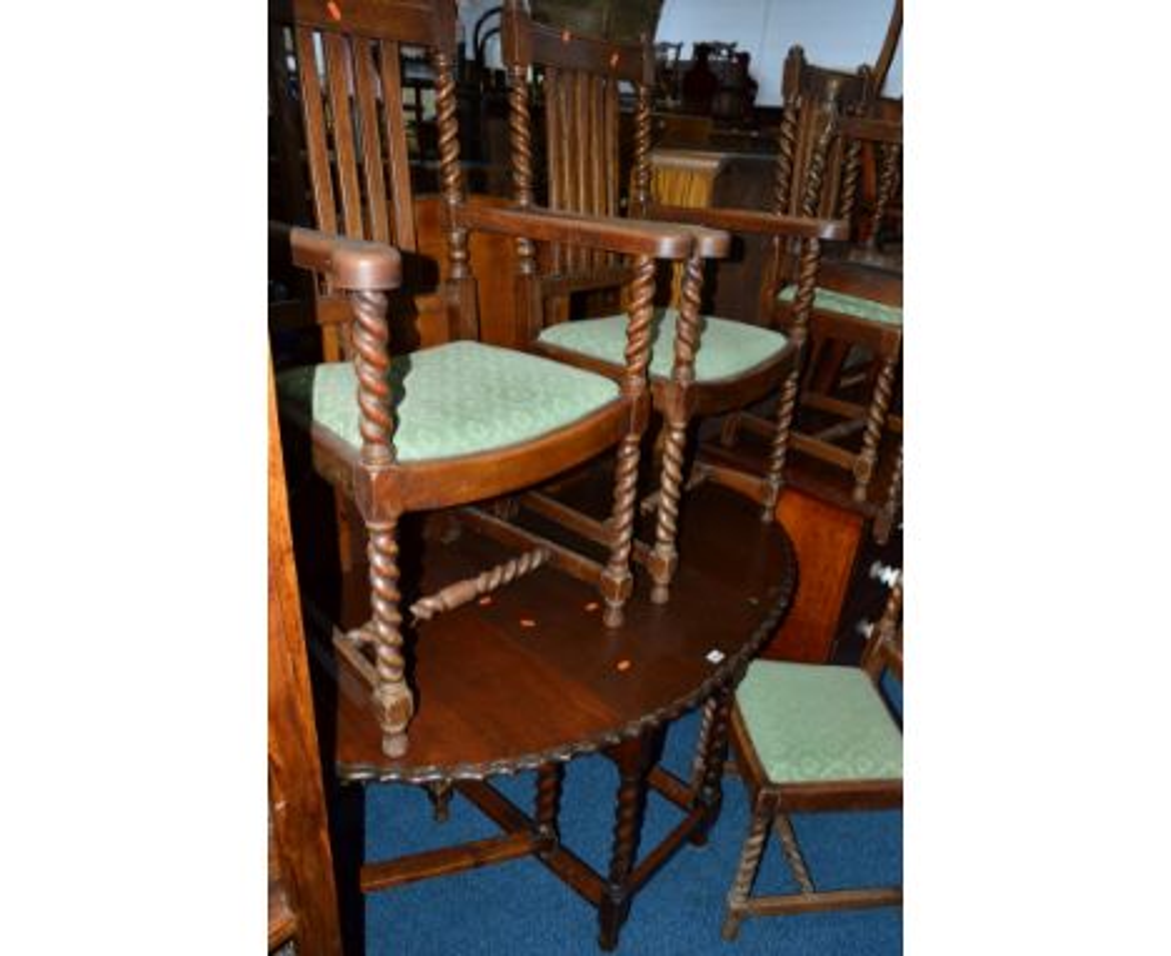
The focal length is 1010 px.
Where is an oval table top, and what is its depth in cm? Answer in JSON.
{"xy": [569, 654], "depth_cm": 163.7}
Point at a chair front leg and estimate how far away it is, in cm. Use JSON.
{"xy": [629, 444], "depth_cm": 163.2}
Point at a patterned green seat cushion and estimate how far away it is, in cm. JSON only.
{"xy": [454, 399], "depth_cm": 145.4}
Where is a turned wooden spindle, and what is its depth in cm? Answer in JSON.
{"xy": [381, 526], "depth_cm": 129.5}
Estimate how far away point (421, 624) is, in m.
1.697
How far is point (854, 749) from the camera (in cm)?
173.4
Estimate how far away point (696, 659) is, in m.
1.634
